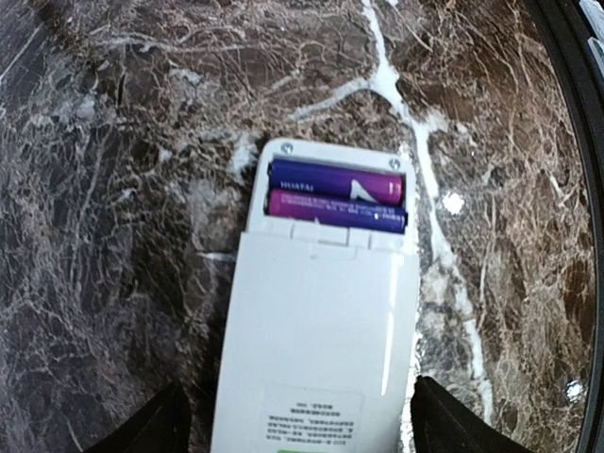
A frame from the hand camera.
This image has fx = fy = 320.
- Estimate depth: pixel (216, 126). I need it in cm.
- 11.8 centimeters
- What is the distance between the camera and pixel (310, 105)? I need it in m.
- 0.120 meters
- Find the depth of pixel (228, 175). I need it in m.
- 0.115 meters
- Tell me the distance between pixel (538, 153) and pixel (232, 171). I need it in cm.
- 13.8 centimeters
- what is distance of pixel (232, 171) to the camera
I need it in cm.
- 11.5 centimeters
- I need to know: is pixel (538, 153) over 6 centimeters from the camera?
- yes
